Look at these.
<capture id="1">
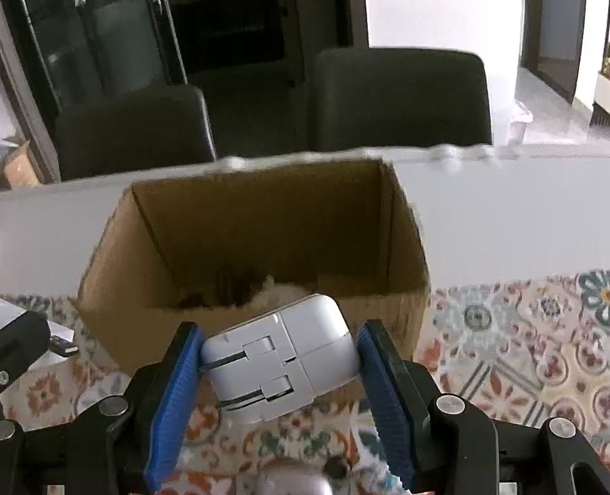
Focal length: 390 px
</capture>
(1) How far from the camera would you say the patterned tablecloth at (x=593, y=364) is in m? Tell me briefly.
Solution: Depth: 0.307 metres.
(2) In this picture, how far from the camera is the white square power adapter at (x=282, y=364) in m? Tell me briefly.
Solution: Close to 0.105 metres.
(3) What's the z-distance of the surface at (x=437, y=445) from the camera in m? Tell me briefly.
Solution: Roughly 0.070 metres.
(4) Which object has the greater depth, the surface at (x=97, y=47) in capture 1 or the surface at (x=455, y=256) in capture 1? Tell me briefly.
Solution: I'd go with the surface at (x=97, y=47) in capture 1.
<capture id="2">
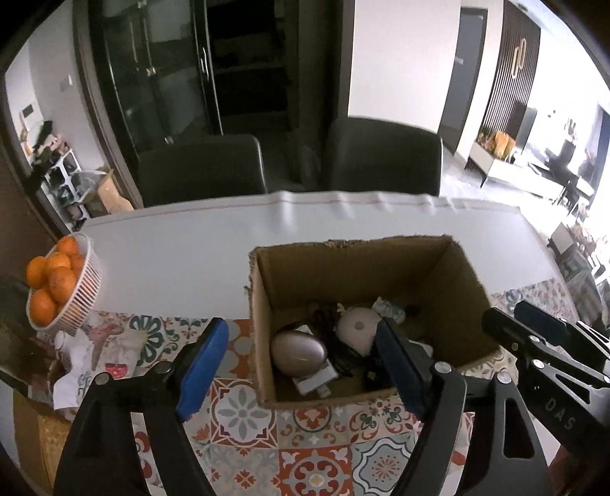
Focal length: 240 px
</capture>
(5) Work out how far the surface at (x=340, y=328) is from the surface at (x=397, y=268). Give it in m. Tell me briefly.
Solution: Looks like 0.108 metres.
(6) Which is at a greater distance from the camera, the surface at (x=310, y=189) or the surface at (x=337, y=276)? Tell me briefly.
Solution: Looks like the surface at (x=310, y=189).
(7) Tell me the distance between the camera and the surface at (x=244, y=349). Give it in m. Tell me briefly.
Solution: 0.313 metres, roughly.
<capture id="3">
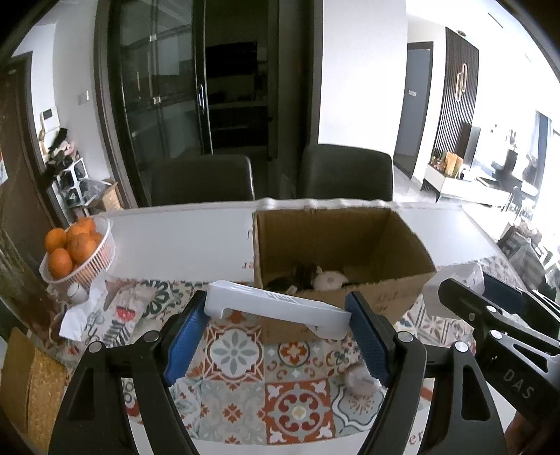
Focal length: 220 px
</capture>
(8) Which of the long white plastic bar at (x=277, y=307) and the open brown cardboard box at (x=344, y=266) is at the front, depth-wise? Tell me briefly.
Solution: The long white plastic bar is nearer the lens.
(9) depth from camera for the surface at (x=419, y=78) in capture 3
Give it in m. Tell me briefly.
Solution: I'd say 2.091 metres.
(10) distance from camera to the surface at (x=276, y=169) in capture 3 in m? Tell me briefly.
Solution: Its depth is about 1.646 metres.
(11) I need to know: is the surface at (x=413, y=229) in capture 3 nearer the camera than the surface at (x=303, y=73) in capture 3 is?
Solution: yep
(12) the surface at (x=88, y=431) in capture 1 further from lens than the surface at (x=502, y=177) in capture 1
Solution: nope
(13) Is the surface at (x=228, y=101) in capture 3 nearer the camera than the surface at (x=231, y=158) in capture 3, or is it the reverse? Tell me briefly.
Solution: Should be the surface at (x=231, y=158) in capture 3.
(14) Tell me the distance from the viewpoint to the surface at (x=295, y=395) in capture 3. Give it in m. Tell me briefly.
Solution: Around 0.245 metres.
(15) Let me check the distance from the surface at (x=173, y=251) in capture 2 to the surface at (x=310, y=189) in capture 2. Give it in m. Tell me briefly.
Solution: Approximately 1.432 metres.
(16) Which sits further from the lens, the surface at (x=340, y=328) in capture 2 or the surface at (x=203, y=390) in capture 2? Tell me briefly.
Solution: The surface at (x=340, y=328) in capture 2 is deeper.
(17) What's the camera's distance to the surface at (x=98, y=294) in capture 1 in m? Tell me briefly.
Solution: Its depth is about 0.262 metres.
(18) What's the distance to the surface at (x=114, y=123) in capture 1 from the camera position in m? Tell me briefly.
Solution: That's 0.671 metres.
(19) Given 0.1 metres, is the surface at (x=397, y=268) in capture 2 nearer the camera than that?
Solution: nope
